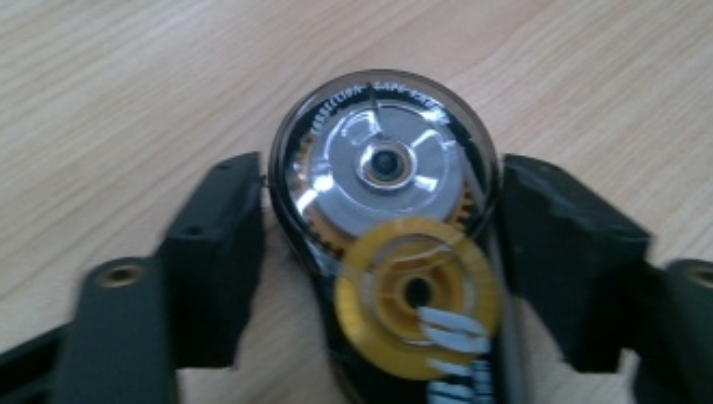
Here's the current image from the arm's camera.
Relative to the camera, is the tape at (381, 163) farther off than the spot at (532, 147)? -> no
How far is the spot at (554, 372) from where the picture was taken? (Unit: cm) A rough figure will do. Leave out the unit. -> 10
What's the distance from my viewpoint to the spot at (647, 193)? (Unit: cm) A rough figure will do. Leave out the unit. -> 12
